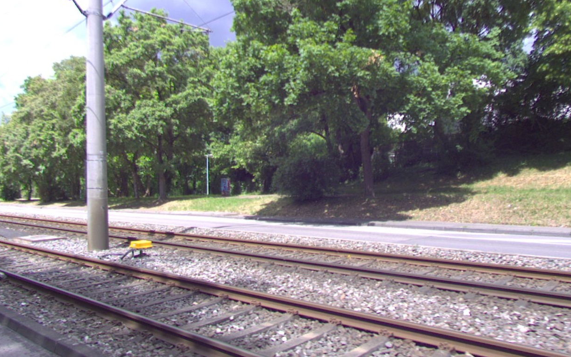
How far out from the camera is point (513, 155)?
25.9 metres

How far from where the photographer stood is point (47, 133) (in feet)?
120

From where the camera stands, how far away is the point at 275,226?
17655mm

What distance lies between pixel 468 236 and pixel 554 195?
5.42 meters

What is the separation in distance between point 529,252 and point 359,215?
10.3m

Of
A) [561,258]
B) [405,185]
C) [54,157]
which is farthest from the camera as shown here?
[54,157]

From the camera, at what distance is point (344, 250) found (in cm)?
1017

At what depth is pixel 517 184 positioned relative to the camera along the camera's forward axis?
2179 centimetres

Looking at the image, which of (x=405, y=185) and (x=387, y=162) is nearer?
(x=405, y=185)

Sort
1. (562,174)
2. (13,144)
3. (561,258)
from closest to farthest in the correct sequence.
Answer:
(561,258), (562,174), (13,144)

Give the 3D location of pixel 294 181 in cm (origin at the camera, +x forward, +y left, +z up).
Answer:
(2229, -47, -14)

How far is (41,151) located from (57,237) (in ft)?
87.5

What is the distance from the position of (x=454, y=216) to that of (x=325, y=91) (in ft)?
21.0

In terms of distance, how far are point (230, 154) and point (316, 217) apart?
1115 inches

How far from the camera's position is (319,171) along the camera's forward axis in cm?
2208

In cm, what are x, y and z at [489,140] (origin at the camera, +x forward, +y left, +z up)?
(2574, -1154, 209)

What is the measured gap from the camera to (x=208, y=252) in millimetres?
10173

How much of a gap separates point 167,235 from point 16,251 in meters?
3.85

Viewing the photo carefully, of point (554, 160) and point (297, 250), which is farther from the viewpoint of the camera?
point (554, 160)

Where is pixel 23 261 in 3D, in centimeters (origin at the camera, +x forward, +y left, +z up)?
(1086, 590, -182)

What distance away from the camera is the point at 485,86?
17171 millimetres

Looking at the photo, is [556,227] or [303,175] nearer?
[556,227]

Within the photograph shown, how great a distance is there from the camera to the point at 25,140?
43631 millimetres
